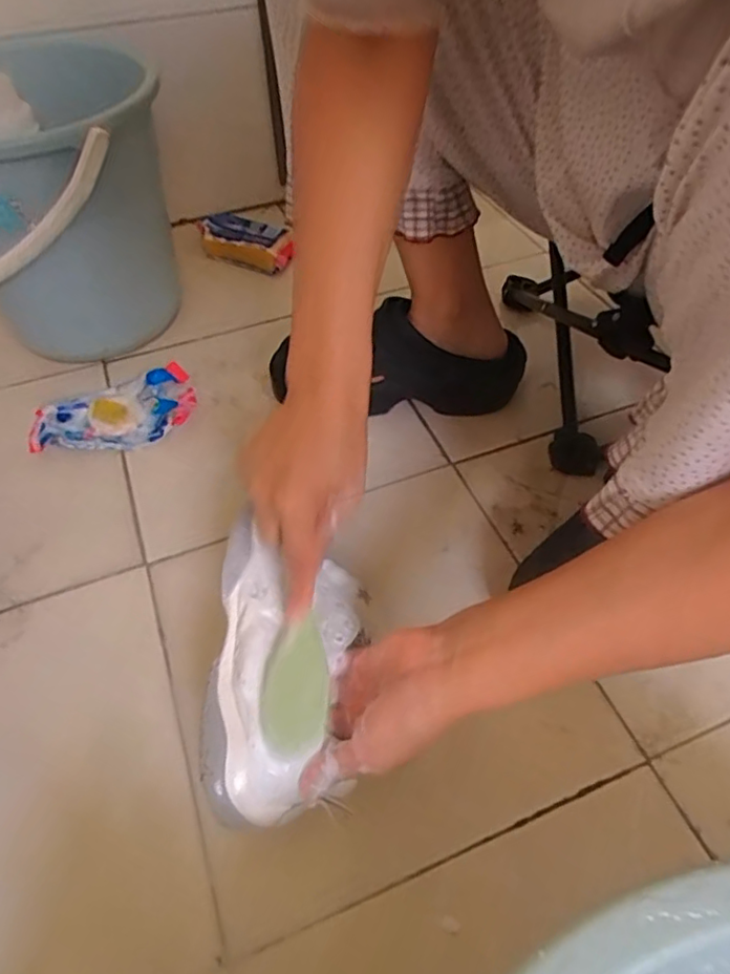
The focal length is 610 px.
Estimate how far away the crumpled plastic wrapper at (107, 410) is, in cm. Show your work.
Edge pixels: (28, 448), (194, 391)
True size ~ 18.6 cm
Size in the image = sqrt((194 - 28)**2 + (448 - 391)**2) = 176 px
Distance = focal length * true size / size in the image = 610 * 18.6 / 176 = 64.5 cm
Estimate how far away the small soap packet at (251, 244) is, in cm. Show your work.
Edge pixels: (199, 230), (293, 253)
True size ~ 13.3 cm
Size in the image = sqrt((293 - 199)**2 + (253 - 230)**2) = 97 px
Distance = focal length * true size / size in the image = 610 * 13.3 / 97 = 83.6 cm
